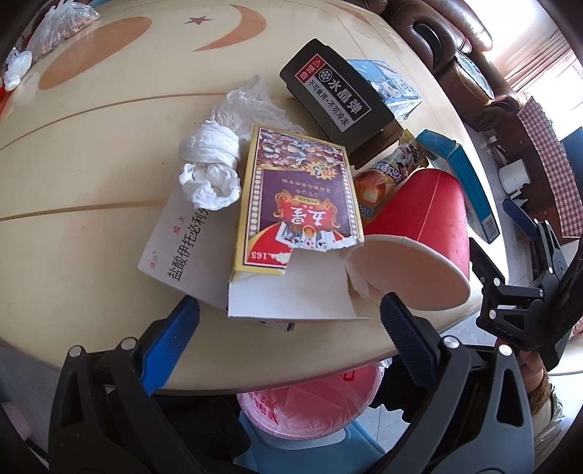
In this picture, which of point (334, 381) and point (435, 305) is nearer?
point (435, 305)

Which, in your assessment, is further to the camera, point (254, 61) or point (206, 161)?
point (254, 61)

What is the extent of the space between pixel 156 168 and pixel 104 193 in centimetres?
4.3

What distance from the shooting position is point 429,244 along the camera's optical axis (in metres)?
0.096

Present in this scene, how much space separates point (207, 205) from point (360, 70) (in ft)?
0.565

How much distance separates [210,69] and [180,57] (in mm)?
46

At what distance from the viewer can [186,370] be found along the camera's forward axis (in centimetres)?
10.4

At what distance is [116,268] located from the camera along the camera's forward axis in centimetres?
10.5

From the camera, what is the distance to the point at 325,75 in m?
0.136

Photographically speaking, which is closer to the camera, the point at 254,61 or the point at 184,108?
the point at 184,108

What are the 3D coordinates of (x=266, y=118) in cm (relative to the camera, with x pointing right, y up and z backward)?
(-1.8, 8.3, -14.5)

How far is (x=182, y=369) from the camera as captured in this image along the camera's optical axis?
103 mm

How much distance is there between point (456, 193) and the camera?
0.122 metres

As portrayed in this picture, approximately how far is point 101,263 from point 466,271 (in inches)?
8.45

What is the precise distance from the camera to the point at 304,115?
171mm

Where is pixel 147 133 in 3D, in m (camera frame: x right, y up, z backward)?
(-0.108, 0.075, -0.130)

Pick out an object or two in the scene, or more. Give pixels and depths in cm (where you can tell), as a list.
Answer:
- torn playing-card box [299,197]: 10.2 cm
- white medicine box [182,252]: 10.0 cm
- pink bag [310,397]: 39.0 cm
- black box [335,95]: 13.8 cm
- bench [91,153]
- snack wrapper [386,175]: 14.3 cm

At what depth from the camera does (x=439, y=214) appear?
10.8cm
